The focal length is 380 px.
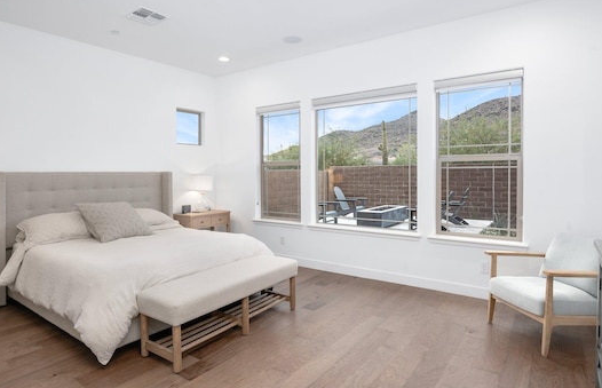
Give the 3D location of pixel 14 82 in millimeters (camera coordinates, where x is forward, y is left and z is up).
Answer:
(3745, 2916, 1128)

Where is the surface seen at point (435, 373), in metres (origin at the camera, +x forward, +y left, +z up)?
(2.39, -0.84, -1.13)

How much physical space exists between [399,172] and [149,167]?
3.23 m

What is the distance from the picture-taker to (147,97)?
4933 mm

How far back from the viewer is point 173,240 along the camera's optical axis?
358 cm

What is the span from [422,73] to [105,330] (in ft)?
12.2

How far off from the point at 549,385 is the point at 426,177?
2.21m

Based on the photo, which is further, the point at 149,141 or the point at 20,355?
the point at 149,141

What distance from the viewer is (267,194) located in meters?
5.51

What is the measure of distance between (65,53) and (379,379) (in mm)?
4486

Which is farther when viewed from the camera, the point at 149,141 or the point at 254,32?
the point at 149,141

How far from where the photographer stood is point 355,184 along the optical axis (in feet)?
15.7

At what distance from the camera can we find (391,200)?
4.45 meters

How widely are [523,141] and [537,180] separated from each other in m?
0.38

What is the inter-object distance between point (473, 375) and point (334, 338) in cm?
96

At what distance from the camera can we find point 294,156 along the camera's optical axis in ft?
17.0

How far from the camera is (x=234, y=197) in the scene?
18.8 feet

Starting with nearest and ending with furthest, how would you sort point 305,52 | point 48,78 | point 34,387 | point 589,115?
point 34,387 < point 589,115 < point 48,78 < point 305,52

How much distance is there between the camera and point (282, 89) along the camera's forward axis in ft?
16.8

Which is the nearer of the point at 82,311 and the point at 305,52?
the point at 82,311

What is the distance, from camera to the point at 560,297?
8.67ft

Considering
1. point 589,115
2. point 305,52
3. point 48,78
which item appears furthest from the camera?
point 305,52

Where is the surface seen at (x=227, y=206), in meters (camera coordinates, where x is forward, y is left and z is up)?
(5.80, 1.15, -0.19)
